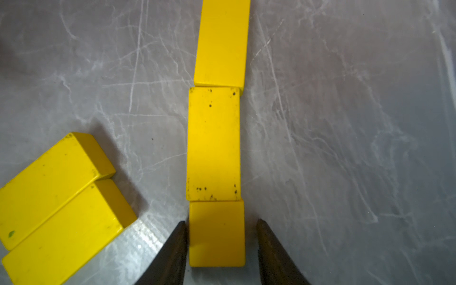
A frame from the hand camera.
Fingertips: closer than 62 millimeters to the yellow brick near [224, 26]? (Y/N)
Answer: N
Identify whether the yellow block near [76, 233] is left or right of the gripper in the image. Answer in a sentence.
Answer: Relative to my fingers, the yellow block near [76, 233] is on my left.
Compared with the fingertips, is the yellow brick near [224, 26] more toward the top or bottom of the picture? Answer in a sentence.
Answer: The yellow brick near [224, 26] is nearer the top of the picture than the fingertips.
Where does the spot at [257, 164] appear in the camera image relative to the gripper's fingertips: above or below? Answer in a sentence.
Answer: The spot at [257, 164] appears above the gripper's fingertips in the camera image.
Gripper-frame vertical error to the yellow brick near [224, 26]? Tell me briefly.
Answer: Go 103 millimeters up.
